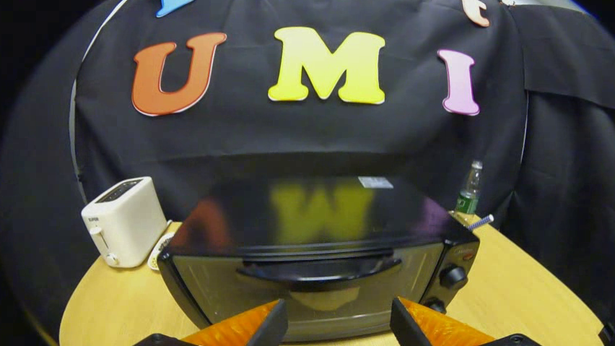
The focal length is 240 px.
**Question:** which of the point at column 390, row 97 and the point at column 408, row 238 does the camera see from farther away
**Answer:** point at column 390, row 97

**Question:** How far are the point at column 445, row 295 and the point at column 271, row 171 from each other? Report lengths in centimetres. Leave out the unit.
**Answer:** 55.6

**Question:** Let me check the distance from the point at column 408, row 238 to the point at column 390, row 97. Report lengths in centimetres. Leave out the unit.
**Answer:** 58.3

**Question:** How long would a straight line from the point at column 219, row 299 to the point at column 172, row 217 be? Report lengths in centimetres. Leave out the unit.
**Answer:** 58.3

**Question:** Does the point at column 271, row 171 appear deeper in the image than the point at column 445, row 295?
**Answer:** yes

